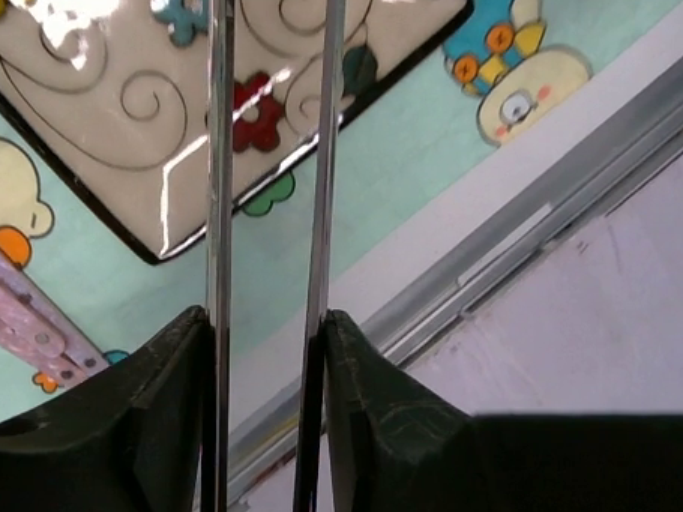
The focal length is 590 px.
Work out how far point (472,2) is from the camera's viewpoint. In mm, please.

Approx. 299 mm

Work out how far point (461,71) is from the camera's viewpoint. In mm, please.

Approx. 325 mm

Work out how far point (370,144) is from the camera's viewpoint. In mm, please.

Approx. 318 mm

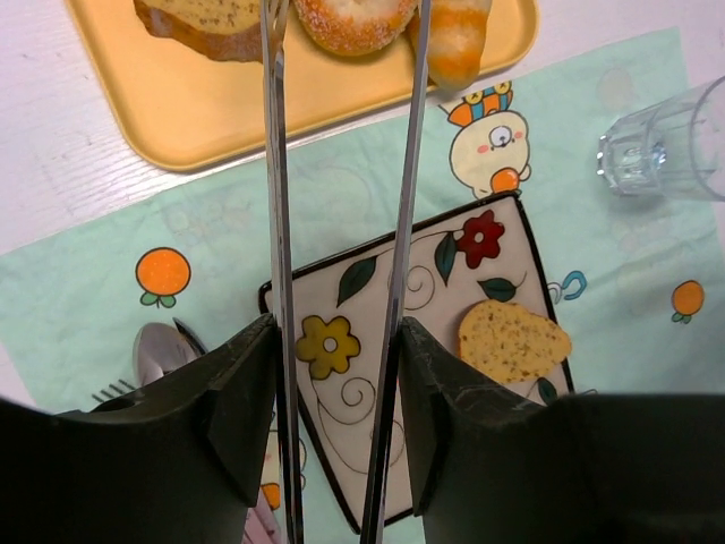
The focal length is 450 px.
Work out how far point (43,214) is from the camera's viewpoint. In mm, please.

Approx. 281 mm

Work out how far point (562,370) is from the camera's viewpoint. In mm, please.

Approx. 366 mm

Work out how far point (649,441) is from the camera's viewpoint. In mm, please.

Approx. 31 mm

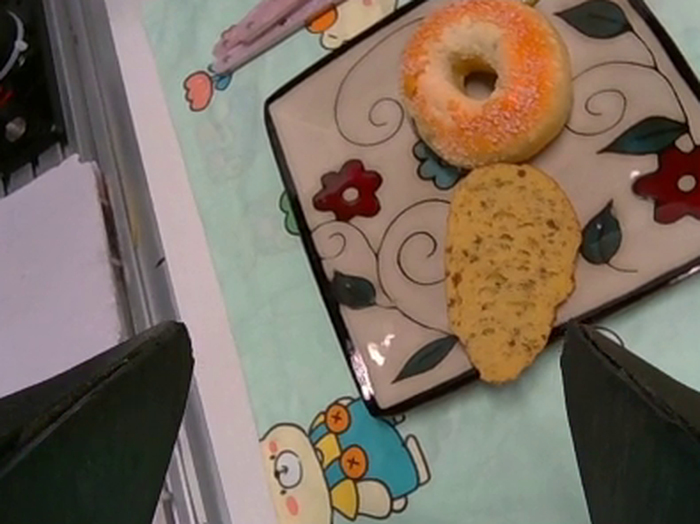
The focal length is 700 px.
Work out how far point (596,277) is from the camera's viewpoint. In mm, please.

Approx. 313 mm

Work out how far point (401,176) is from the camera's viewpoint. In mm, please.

Approx. 380 mm

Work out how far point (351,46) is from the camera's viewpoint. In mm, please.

Approx. 410 mm

